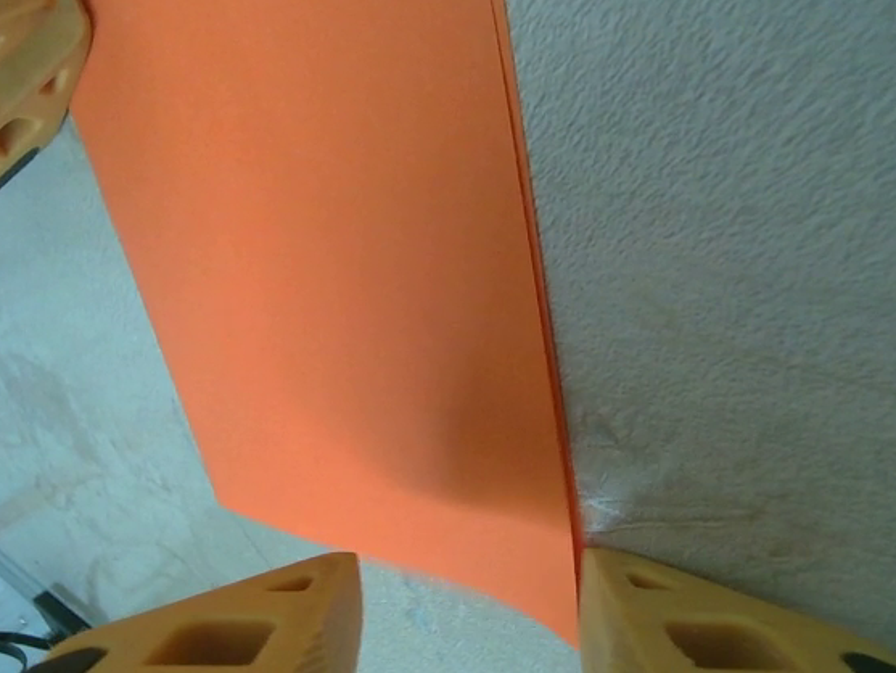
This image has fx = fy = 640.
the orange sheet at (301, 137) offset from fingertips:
left by 0.02 meters / up by 0.06 meters / forward by 0.02 meters
